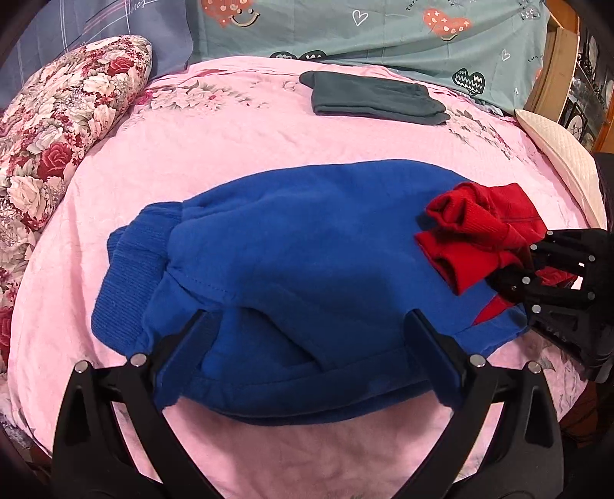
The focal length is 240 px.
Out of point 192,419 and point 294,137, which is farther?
point 294,137

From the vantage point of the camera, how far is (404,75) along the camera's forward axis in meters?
0.49

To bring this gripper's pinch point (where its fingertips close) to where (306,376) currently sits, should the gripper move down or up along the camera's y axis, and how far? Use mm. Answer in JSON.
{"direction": "down", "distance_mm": 29}

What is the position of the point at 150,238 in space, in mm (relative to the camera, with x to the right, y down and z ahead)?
(-89, -3, 114)

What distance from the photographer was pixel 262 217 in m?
0.15

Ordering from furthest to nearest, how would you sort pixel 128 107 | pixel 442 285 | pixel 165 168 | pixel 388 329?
pixel 128 107, pixel 165 168, pixel 442 285, pixel 388 329

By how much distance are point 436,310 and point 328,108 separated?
0.32 metres

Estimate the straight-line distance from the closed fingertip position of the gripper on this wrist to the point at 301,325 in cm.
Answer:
1.4

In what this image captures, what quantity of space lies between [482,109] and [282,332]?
0.86 metres

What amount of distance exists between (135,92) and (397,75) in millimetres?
645

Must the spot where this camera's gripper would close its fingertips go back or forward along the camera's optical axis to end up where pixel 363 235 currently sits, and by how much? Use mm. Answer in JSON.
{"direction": "forward", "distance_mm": 36}

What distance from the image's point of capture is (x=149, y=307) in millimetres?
97

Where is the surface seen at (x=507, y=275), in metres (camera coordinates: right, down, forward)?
(0.158, 0.025, 0.134)

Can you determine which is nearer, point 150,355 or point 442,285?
point 150,355

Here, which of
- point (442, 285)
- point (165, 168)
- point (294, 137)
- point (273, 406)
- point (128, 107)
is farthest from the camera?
point (128, 107)

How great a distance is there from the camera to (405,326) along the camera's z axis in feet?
0.35

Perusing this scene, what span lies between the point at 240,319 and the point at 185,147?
0.823 ft

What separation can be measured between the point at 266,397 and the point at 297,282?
0.221 feet

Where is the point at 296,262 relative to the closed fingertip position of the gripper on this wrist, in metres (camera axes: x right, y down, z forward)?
(-0.006, -0.024, 0.013)

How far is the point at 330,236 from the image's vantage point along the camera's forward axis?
161mm

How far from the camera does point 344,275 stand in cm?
14.4

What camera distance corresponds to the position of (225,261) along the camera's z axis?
127 millimetres

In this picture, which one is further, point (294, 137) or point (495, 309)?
point (294, 137)

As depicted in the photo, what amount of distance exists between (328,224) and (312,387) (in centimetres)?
10.7

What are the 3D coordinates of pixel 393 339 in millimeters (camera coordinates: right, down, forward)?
(48, 53, 117)

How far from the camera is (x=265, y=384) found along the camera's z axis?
0.10 meters

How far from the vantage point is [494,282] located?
0.14m
